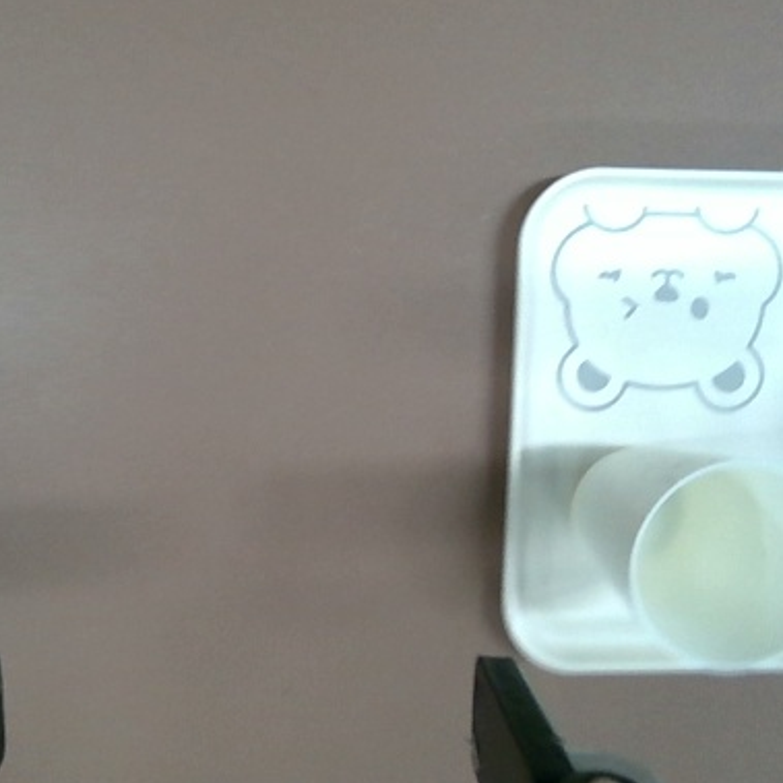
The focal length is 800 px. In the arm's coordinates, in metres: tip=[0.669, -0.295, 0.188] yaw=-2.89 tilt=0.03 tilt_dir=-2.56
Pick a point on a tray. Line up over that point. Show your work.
Tray: pixel (728, 315)
Where the gripper would land: (251, 503)
Offset right in the image ≈ 0.213 m
Offset up in the image ≈ 0.081 m
Image right, in the arm's axes = (cos(yaw), sin(yaw)) = (cos(-2.89), sin(-2.89)) = (-0.969, -0.249)
Image up, in the arm's axes = (-sin(yaw), cos(yaw)) = (0.249, -0.969)
Move = offset right × image right + offset up × image up = 0.213 × (-0.969, -0.249) + 0.081 × (0.249, -0.969) = (-0.186, -0.132) m
Goal = tip + move = (0.669, -0.295) + (-0.186, -0.132) = (0.483, -0.427) m
Length of the move = √((-0.186)² + (-0.132)²) = 0.228 m
Lined up before the move (within 0.02 m)? 0.228 ≥ 0.02, so no
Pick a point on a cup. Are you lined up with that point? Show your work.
Cup: pixel (719, 548)
Where the gripper would land: (251, 503)
Offset right in the image ≈ 0.206 m
Offset up in the image ≈ -0.022 m
Image right, in the arm's axes = (cos(yaw), sin(yaw)) = (cos(-2.89), sin(-2.89)) = (-0.969, -0.249)
Image up, in the arm's axes = (-sin(yaw), cos(yaw)) = (0.249, -0.969)
Move = offset right × image right + offset up × image up = 0.206 × (-0.969, -0.249) + (-0.022) × (0.249, -0.969) = (-0.205, -0.030) m
Goal = tip + move = (0.669, -0.295) + (-0.205, -0.030) = (0.464, -0.325) m
Length of the move = √((-0.205)² + (-0.030)²) = 0.207 m
Lined up (within 0.02 m)? 0.207 ≥ 0.02, so no
